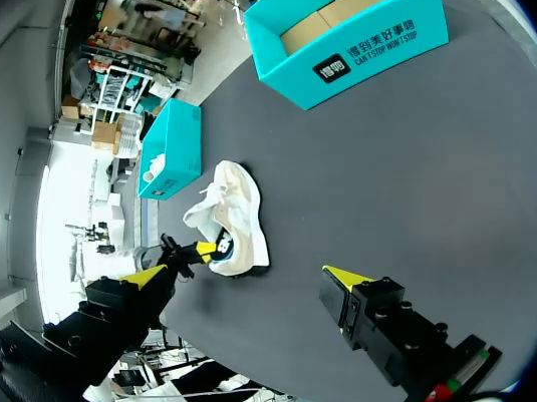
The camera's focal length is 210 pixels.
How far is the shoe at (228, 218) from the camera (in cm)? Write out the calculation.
Actual span ≈ 15.7 cm
Opposite edges: (186, 224), (257, 214)
Span in the image = √((257 − 186)² + (224 − 214)²) = 72 px
Distance from the camera = focal length × actual span / span in the image = 210 × 15.7 / 72 = 45.8 cm
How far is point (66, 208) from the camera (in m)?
3.299
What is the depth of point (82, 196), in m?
3.560
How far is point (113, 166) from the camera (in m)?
3.765
